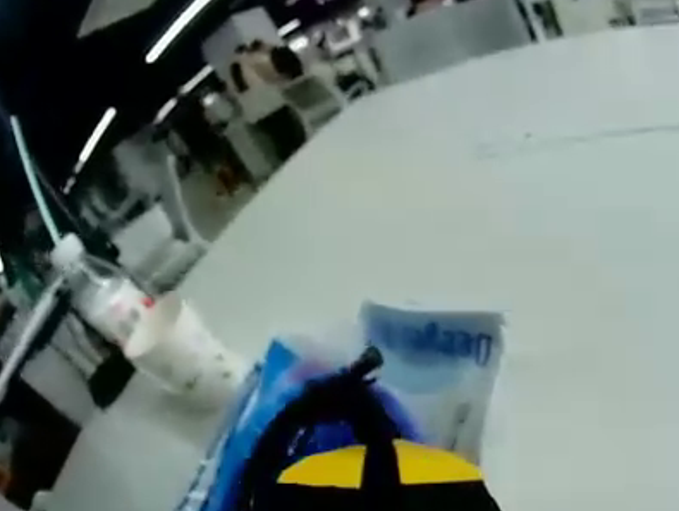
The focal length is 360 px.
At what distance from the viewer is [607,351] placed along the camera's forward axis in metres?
0.141

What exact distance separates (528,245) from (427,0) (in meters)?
2.784

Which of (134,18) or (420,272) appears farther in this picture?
(134,18)

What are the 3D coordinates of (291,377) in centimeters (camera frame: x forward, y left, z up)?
(19.9, 2.8, -6.9)

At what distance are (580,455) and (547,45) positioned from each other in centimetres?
85.2

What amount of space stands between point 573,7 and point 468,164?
289.0cm

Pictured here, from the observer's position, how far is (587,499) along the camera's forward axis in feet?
0.317

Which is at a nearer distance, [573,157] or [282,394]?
[282,394]

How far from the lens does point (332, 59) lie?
3.377 m

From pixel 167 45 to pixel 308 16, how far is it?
6.369ft

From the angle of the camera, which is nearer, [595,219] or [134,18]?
[595,219]

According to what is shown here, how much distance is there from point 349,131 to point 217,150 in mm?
3885

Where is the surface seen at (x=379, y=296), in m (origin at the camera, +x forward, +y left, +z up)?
(0.273, -0.030, -0.031)

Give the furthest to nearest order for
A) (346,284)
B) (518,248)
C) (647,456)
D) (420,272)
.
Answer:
(346,284), (420,272), (518,248), (647,456)

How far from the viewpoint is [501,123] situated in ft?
1.338

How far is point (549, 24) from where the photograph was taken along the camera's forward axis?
206.1cm

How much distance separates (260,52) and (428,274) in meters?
3.310

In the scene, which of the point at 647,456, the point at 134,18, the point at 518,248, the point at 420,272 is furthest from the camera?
the point at 134,18

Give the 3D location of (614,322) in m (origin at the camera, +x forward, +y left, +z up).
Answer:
(0.150, -0.144, -0.033)

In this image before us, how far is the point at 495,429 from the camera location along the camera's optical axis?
14.8 cm

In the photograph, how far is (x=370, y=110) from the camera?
0.808m

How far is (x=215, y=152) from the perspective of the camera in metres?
4.160

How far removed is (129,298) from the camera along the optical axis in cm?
27.7
